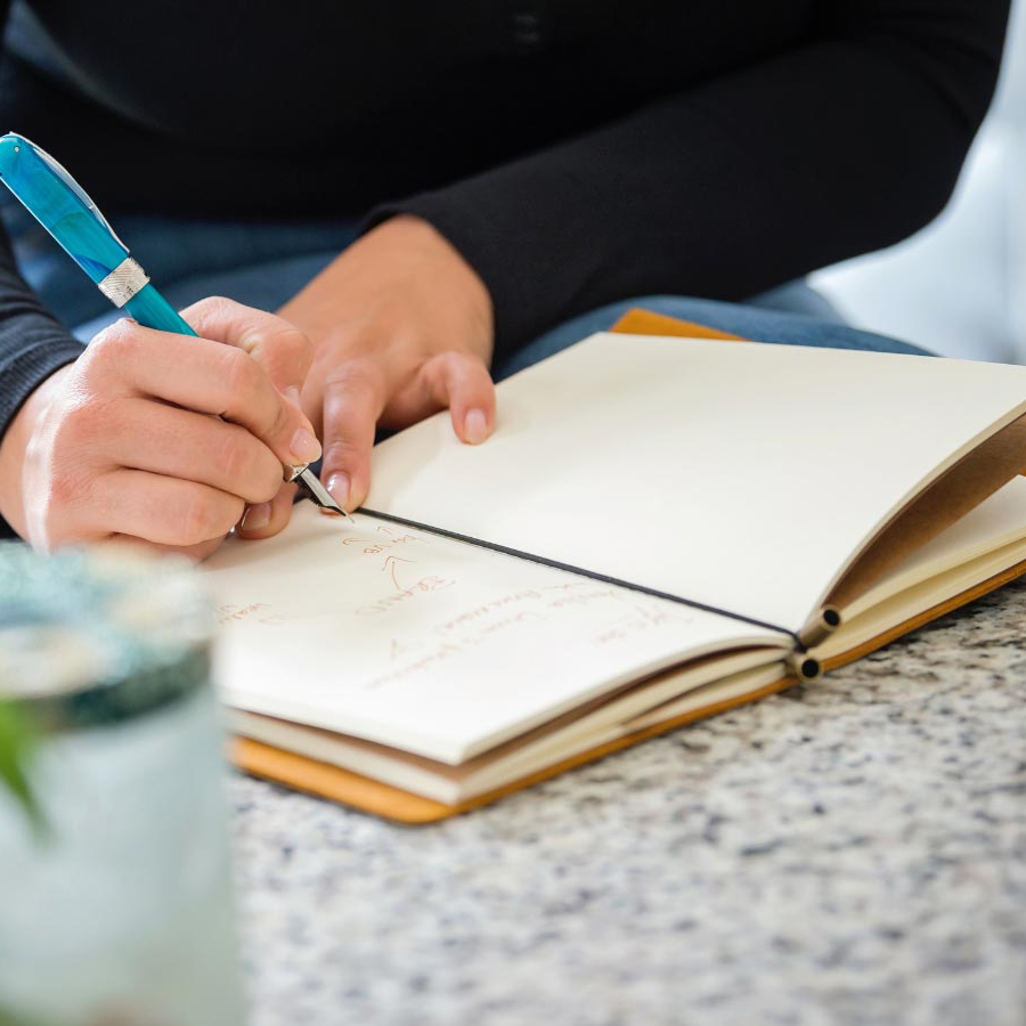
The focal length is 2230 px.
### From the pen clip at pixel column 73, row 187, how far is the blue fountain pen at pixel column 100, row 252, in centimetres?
1.9 centimetres

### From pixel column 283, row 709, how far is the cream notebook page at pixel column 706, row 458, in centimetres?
15.7 centimetres

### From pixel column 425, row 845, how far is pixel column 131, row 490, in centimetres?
15.8 centimetres

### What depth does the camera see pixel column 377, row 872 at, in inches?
Depth: 18.4 inches.

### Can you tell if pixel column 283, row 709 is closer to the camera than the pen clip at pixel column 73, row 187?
yep

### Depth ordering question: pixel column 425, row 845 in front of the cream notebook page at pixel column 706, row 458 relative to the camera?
yep

